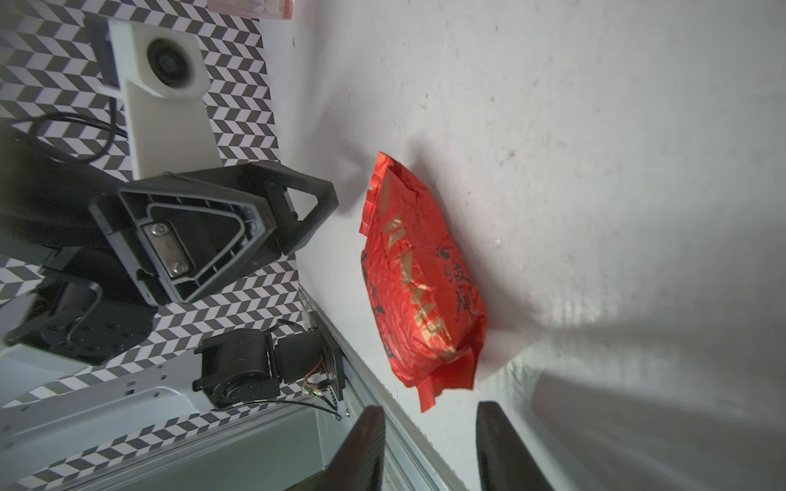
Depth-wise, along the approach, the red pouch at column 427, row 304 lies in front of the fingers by 0.009 metres.
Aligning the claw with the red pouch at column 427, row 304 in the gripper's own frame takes 0.005 metres right and 0.036 metres up.
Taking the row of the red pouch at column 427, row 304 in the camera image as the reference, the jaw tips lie below it.
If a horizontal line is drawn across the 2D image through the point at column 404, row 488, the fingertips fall above it.
